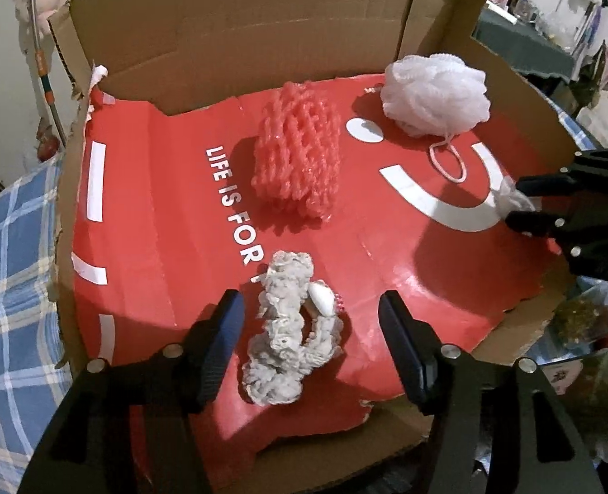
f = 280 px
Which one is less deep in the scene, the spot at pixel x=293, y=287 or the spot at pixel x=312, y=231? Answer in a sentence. Comparing how far the spot at pixel x=293, y=287 and the spot at pixel x=312, y=231 are from the camera, the nearer is the spot at pixel x=293, y=287.
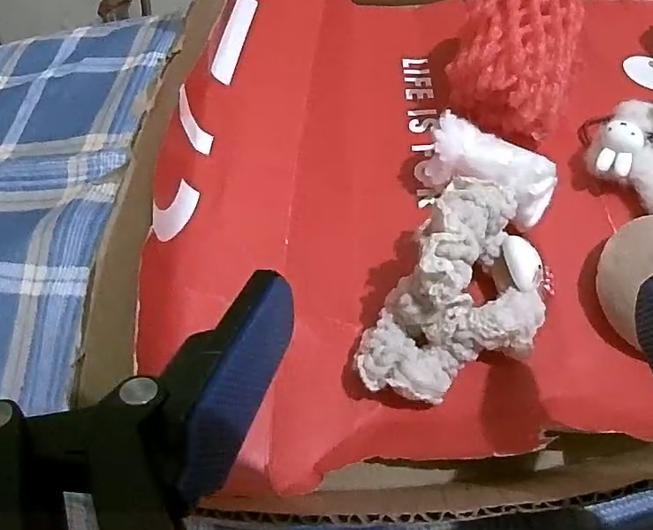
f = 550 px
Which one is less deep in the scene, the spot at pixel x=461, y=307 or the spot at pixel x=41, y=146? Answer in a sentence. Comparing how far the spot at pixel x=461, y=307 and the spot at pixel x=41, y=146 are from the camera, the nearer is the spot at pixel x=461, y=307.
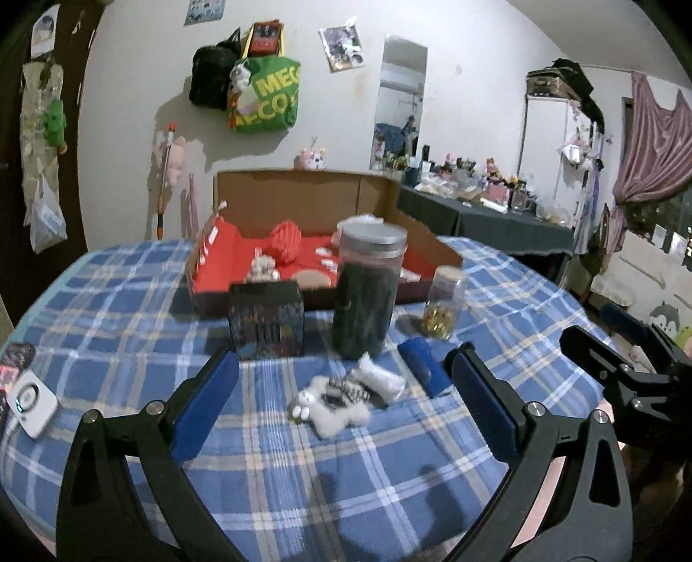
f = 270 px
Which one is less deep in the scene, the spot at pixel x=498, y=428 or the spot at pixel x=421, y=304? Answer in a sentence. Comparing how far the spot at pixel x=498, y=428 and the spot at pixel x=421, y=304 are from the camera, the nearer is the spot at pixel x=498, y=428.
